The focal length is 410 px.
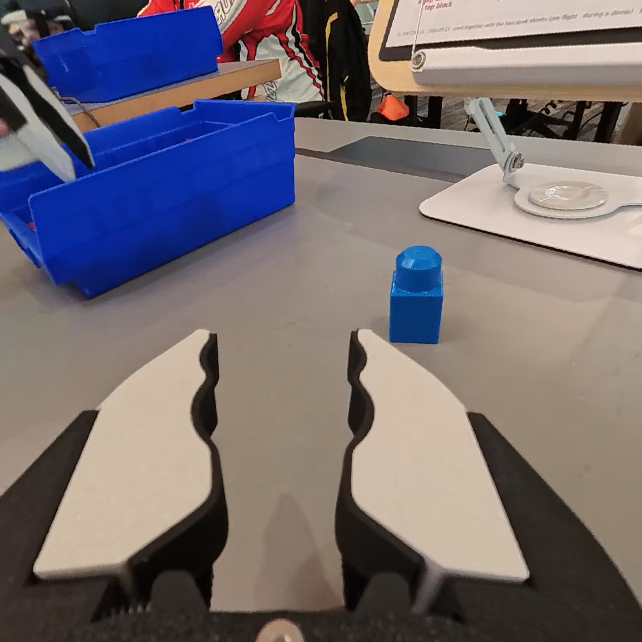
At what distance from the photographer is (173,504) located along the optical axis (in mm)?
65

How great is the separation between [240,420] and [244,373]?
42mm

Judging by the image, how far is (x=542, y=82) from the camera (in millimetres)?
298

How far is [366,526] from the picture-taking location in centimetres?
6.6

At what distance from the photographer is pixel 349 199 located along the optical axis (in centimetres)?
50.2

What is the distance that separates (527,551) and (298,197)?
503 millimetres

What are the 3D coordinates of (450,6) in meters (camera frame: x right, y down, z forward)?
(0.093, -0.233, 0.348)

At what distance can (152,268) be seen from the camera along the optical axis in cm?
41.0

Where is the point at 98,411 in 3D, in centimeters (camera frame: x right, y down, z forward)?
(-5.1, 2.1, 8.5)

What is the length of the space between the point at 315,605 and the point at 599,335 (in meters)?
0.233

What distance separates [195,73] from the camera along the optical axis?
0.847 m

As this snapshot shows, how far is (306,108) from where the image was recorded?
124.9cm

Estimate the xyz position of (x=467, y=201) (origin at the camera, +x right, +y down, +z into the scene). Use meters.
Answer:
(0.144, -0.117, 0.448)

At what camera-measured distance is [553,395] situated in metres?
0.234

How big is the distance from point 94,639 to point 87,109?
0.828m

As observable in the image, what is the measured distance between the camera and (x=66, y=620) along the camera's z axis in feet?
0.156
